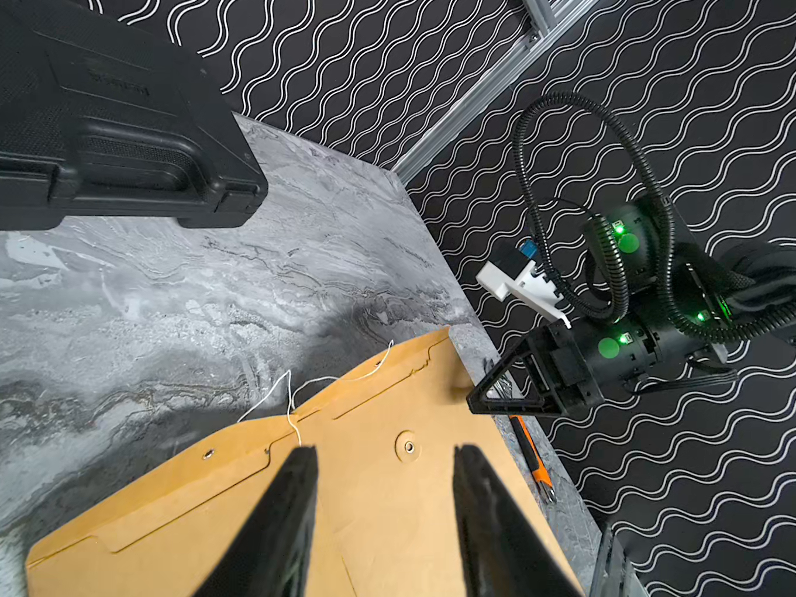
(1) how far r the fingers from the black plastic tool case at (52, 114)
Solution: Roughly 291 millimetres.
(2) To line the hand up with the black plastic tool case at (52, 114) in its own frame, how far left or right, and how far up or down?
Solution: Left 212 millimetres, up 47 millimetres.
